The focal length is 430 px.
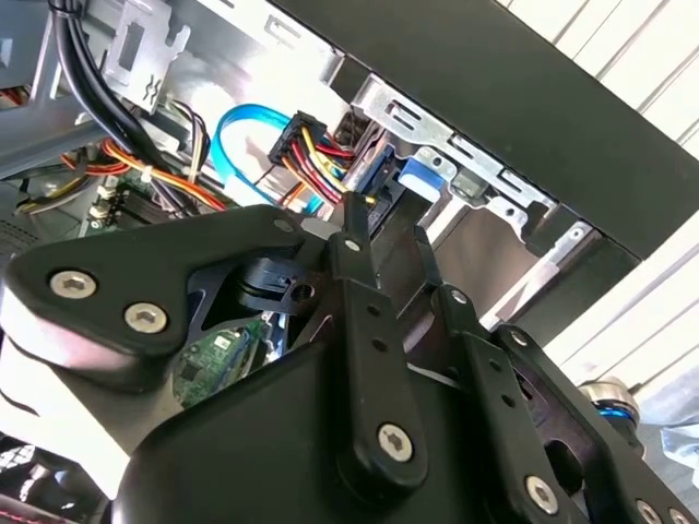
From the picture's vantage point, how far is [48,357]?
6.5 centimetres

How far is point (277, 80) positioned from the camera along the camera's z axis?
0.991ft

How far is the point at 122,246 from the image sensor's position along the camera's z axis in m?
0.080

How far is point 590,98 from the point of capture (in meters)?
0.134

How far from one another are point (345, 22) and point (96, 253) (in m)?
0.100

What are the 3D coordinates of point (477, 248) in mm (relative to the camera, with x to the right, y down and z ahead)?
(82, -7, 275)

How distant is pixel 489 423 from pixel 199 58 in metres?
0.309

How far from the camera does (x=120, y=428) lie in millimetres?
63

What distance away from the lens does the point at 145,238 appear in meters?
0.084

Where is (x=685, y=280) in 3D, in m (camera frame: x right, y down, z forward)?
(0.275, 0.017, 0.349)

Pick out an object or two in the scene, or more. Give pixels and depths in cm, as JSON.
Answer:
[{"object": "disk", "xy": [419, 181], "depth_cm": 16.2}]

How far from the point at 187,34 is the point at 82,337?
23.0 cm

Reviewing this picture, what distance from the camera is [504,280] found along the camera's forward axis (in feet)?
0.631

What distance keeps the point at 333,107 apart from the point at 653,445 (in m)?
0.828

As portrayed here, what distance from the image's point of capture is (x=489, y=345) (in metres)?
0.101

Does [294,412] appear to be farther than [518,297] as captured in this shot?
No

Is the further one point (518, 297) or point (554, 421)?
point (518, 297)

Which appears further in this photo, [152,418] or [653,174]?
[653,174]
